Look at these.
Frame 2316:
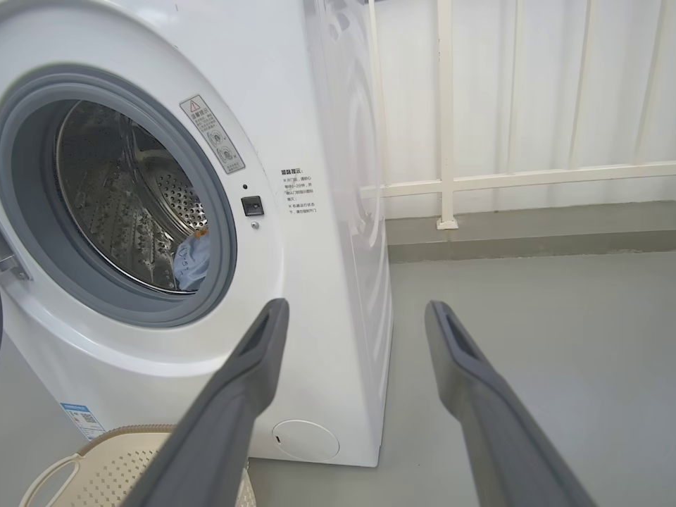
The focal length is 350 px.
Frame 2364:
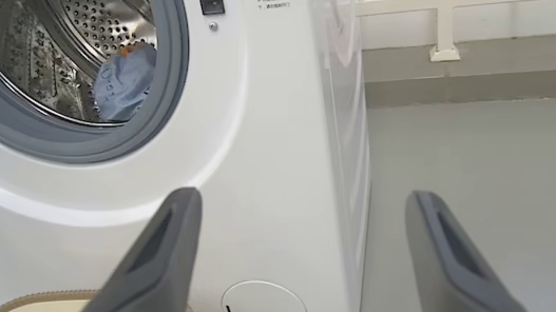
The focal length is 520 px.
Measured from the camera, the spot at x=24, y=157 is 23.6 inches away.
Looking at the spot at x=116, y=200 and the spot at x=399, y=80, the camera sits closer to the spot at x=116, y=200.
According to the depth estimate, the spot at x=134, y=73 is 25.2 inches from the camera.
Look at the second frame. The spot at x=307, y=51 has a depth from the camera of 17.5 inches.
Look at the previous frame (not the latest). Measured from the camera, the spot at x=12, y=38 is 13.0 inches away.
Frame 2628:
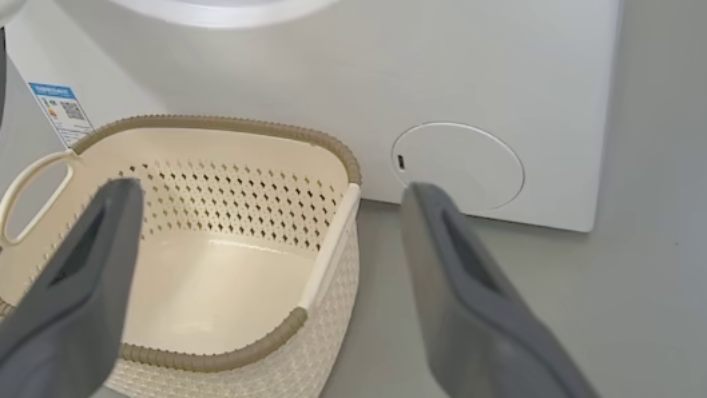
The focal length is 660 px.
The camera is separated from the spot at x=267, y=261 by 24.0 inches.
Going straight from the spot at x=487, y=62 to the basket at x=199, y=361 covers 10.4 inches.
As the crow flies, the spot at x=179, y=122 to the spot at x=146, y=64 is 2.6 inches.
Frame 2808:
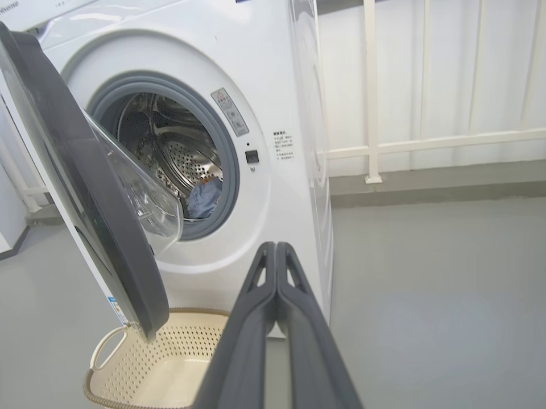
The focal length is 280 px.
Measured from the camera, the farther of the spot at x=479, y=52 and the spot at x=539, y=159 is the spot at x=539, y=159.
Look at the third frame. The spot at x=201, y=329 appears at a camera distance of 22.5 inches.
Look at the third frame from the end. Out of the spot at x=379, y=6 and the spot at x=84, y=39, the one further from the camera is the spot at x=379, y=6.
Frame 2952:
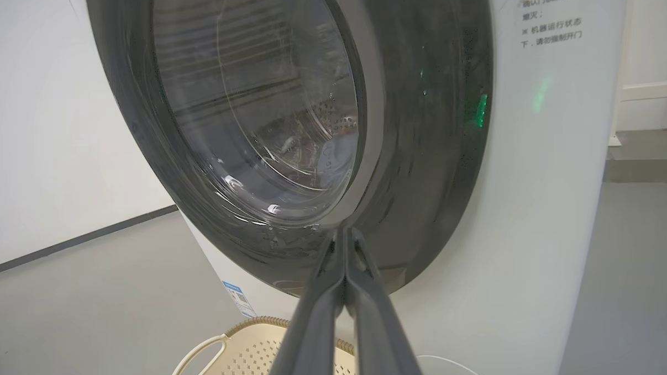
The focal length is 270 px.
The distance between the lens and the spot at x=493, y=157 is 6.5 inches.
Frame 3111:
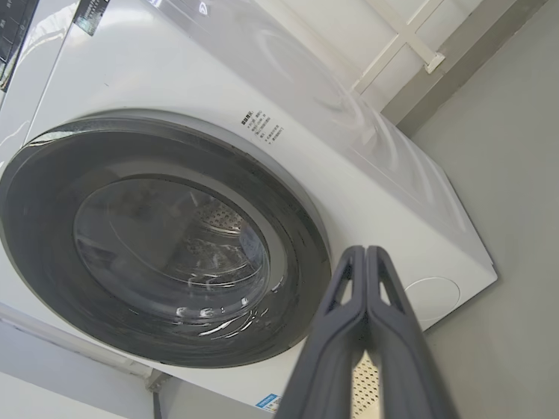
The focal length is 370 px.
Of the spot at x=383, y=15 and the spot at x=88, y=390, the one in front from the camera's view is the spot at x=383, y=15.
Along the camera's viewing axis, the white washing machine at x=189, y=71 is 16.8 inches out.
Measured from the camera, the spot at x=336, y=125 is 20.3 inches away.
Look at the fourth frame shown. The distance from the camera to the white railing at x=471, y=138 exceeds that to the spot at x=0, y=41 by 33.3 inches.
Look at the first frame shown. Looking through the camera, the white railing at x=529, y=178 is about 39.5 inches away.
